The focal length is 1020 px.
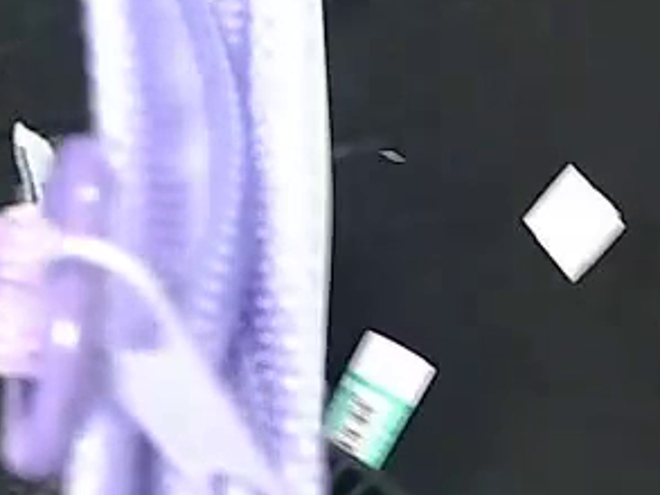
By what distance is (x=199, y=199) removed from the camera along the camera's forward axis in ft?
0.319

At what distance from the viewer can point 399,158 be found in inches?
12.06

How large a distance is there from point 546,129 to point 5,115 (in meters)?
0.159

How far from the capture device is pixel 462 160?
310 mm

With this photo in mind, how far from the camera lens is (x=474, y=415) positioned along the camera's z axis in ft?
1.015

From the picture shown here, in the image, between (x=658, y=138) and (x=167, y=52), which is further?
(x=658, y=138)

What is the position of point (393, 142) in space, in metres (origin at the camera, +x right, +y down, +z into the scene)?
(0.019, -0.031, 0.306)

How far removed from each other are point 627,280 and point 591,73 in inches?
2.53

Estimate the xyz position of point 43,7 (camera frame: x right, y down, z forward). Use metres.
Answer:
(-0.080, -0.067, 0.285)

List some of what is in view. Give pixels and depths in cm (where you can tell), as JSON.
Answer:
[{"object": "small white cube", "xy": [571, 221], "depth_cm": 31.6}, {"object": "pinkish charm", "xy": [16, 311]}, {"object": "short green-capped tube", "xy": [375, 397], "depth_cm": 28.8}]

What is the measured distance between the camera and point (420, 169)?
307mm

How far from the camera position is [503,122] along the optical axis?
1.025ft

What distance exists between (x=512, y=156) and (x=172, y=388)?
0.233 m

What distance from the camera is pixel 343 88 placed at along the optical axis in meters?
0.304

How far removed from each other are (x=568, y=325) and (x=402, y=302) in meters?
0.053

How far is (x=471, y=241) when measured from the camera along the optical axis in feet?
1.017

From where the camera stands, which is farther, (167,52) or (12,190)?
(12,190)
